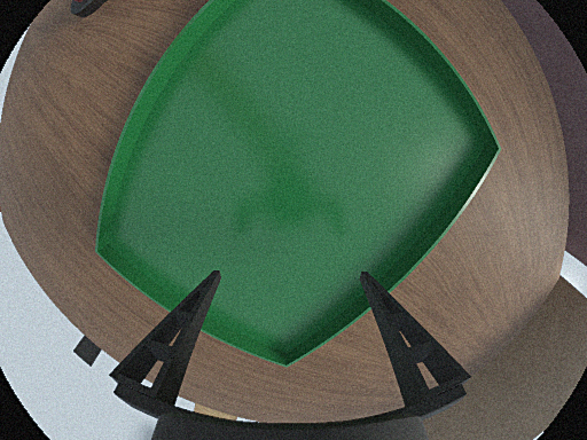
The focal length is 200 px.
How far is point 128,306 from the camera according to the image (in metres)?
0.181

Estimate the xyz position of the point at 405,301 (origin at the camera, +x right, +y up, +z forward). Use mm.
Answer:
(116, -85, 178)

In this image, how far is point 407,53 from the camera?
9.4cm

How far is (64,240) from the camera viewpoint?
0.484 ft

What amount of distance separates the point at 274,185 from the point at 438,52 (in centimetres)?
15.1

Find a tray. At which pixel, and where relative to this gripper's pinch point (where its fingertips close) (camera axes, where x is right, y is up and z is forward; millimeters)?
(290, 167), offset (0, 67, 7)

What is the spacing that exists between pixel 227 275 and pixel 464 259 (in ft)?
0.782

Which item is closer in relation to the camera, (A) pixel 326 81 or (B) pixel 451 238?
(A) pixel 326 81

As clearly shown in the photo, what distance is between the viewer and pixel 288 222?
0.140m

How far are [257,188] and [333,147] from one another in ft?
0.182

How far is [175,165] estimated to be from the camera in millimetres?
123

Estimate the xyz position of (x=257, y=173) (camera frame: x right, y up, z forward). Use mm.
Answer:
(-23, 30, 127)

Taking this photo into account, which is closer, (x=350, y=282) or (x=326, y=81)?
(x=326, y=81)

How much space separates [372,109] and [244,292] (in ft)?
0.558

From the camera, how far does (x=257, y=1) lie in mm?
80

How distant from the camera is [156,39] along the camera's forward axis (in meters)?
0.086

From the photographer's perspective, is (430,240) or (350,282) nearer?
(430,240)

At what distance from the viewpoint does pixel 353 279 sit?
0.523 feet
